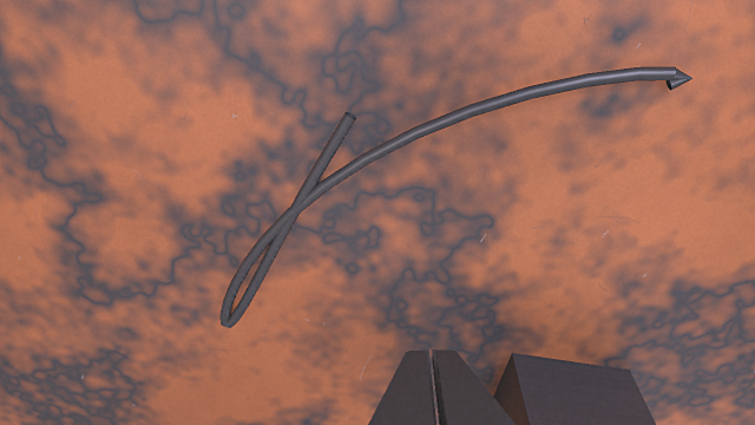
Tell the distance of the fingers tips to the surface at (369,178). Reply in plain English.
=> Measured from the fingertips, the surface at (369,178) is 2.9 inches away.
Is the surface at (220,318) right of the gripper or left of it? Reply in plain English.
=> To reach the surface at (220,318), the hand has to go left.
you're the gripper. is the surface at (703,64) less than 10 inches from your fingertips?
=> Yes.
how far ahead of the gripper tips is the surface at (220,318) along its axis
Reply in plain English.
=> The gripper's remaining advance to be level with the surface at (220,318) is 2.9 inches.
